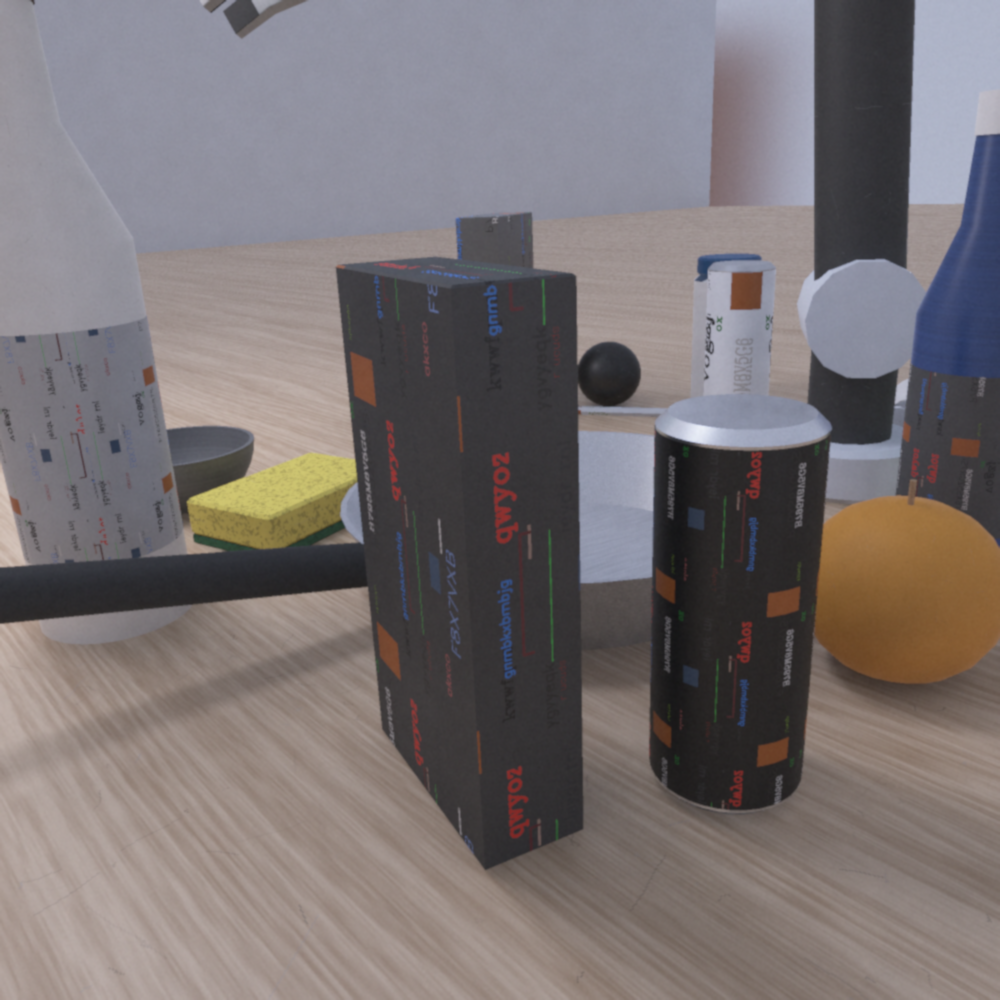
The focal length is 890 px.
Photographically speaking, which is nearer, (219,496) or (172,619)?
(172,619)

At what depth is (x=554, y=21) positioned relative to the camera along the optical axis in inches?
178.63

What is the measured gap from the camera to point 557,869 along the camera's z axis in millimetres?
281

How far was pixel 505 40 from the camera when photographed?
4368mm

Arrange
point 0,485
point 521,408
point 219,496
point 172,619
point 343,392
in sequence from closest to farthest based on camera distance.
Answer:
point 521,408 < point 172,619 < point 219,496 < point 0,485 < point 343,392

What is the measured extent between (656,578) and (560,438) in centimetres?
7.0

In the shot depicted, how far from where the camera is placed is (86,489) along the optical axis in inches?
16.21

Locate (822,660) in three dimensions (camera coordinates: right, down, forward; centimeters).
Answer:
(14.2, 7.1, 39.3)

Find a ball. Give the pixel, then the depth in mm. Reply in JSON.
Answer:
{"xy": [609, 373], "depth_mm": 807}

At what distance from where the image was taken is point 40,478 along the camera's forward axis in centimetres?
40.8

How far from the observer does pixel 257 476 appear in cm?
58.5

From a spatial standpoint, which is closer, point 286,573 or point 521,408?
point 521,408

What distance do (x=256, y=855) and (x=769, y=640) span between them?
179mm

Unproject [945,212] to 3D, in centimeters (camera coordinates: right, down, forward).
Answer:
(190.3, -122.8, 381.9)

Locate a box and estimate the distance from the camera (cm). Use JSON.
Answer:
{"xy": [473, 535], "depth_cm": 24.4}

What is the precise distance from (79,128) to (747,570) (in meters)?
3.65

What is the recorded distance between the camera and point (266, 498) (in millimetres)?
542

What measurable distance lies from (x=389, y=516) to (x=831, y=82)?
15.87 inches

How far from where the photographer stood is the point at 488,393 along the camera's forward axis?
0.23 meters
